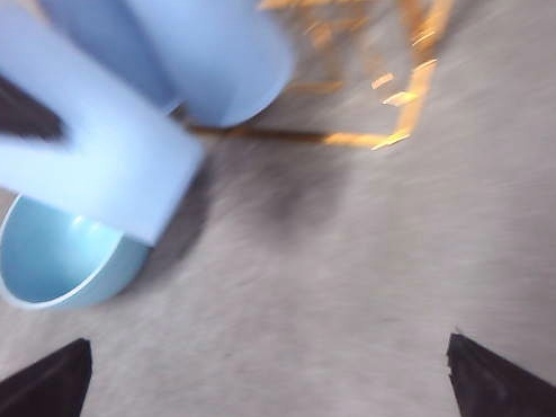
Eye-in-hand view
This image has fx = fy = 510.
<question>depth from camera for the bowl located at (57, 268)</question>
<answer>15.0 inches</answer>
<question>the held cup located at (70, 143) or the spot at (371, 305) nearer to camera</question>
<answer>The held cup located at (70, 143)</answer>
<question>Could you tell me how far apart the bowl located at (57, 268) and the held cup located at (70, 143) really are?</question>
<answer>9.6 inches</answer>
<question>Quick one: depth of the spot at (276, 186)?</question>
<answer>14.0 inches</answer>
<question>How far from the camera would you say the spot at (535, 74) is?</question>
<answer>12.2 inches</answer>
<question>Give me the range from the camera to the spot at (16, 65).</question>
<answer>6.2 inches</answer>
